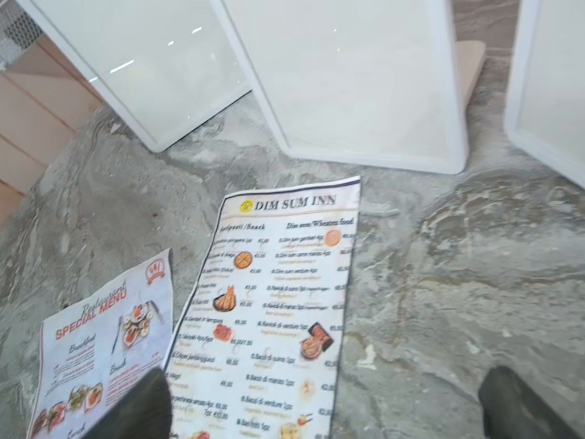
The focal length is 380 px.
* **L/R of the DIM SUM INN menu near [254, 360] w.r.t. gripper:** left
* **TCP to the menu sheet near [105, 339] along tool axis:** 172 millimeters
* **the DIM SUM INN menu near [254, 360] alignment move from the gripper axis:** left: 55 millimeters and down: 136 millimeters
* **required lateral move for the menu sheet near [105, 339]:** left
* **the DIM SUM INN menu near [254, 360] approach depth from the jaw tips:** 117 millimeters
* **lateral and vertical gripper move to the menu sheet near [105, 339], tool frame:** left: 199 millimeters and down: 182 millimeters
